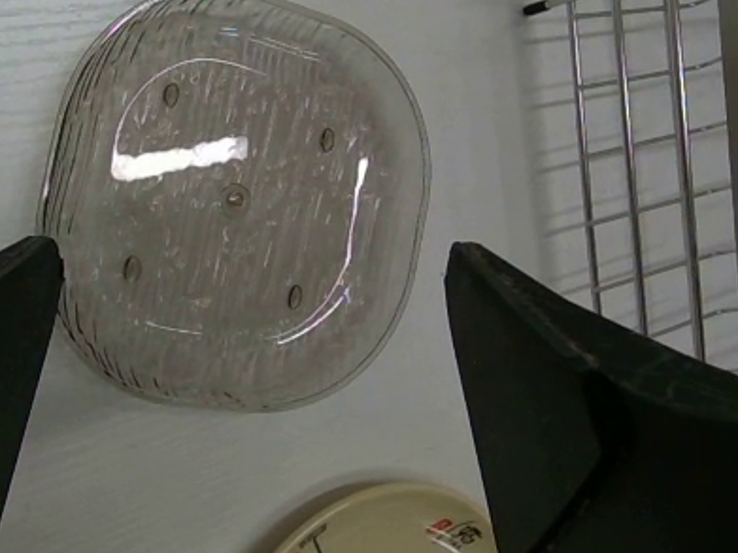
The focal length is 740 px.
hand lateral shift for the translucent plate located at (231, 197) = left 1cm
gripper advance to level with the translucent plate located at (231, 197) = 9cm
